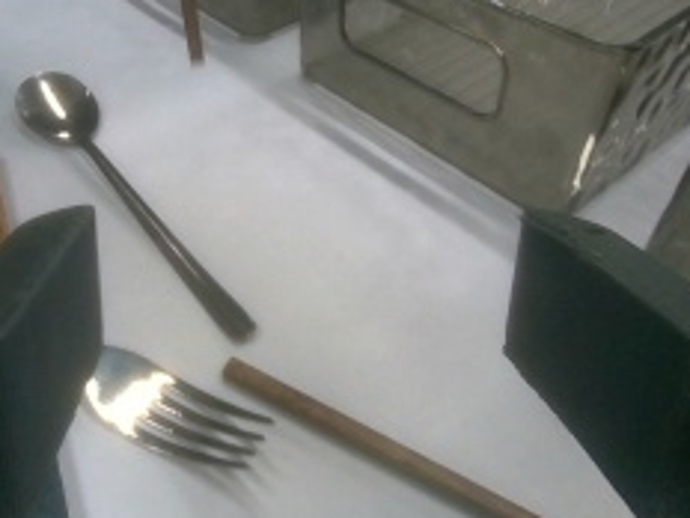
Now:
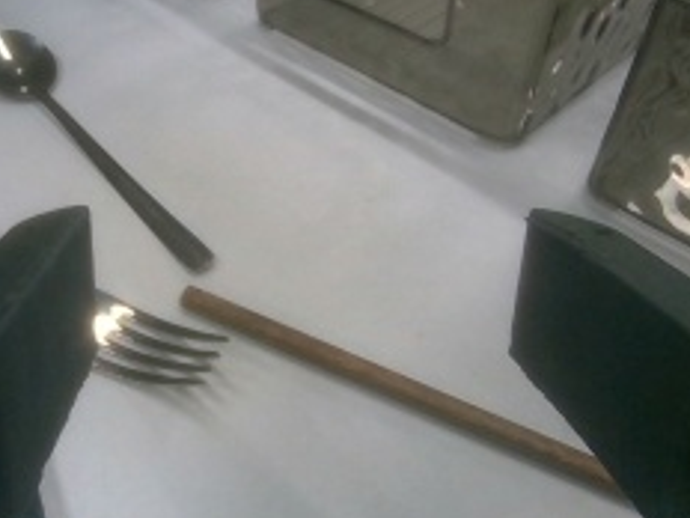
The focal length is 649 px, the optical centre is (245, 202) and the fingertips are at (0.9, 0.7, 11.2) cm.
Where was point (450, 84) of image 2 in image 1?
[496, 155]
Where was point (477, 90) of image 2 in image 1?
[524, 164]
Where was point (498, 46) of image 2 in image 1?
[549, 123]
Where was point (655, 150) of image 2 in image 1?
out of view
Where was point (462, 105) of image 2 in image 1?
[508, 178]
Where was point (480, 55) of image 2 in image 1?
[530, 130]
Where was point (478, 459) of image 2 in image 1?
out of view
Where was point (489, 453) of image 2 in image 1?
out of view
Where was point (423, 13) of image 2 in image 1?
[476, 88]
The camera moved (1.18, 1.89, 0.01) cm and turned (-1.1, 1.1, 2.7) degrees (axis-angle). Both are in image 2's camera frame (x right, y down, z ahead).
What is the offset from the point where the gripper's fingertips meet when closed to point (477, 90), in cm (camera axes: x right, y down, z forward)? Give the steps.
In image 1: (524, 164)
Lens distortion: small
Without the rotation = (524, 164) rotated by (1.1, -1.1, -2.7) degrees = (507, 139)
Parallax in y = 139 - 90 = 49 px
Pixels from centre = 139 - 202 = -63 px
Depth = (focal length × move down - pixels from centre × move ahead) / parallax = (649 × 1.89 - (-63) × 0.01) / 49 = (1226.61 - (-0.63)) / 49 = 1227.24 / 49 = 25.0 cm
Right of the camera = (x - centre x) × depth / focal length = (477 - 245) × 25.0 / 649 = 8.9 cm
Down from the camera = (y - centre y) × depth / focal length = (90 - 202) × 25.0 / 649 = -4.3 cm
Offset = (right, down, depth) - fingertips = (8.9, -4.3, 25.0) - (0.9, 0.7, 11.2) = (8.0, -5.0, 13.8) cm
Is that point where the fingertips would close? no
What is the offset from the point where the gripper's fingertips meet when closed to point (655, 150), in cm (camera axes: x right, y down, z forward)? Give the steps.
In image 1: out of view, so can't triangulate
Depth ≈ 19.8 cm
Right of the camera = (x - centre x) × depth / focal length = (655 - 245) × 19.8 / 649 = 12.5 cm
Down from the camera = (y - centre y) × depth / focal length = (150 - 202) × 19.8 / 649 = -1.6 cm
Offset = (right, down, depth) - fingertips = (12.5, -1.6, 19.8) - (0.9, 0.7, 11.2) = (11.6, -2.3, 8.6) cm
Is that point where the fingertips would close? no
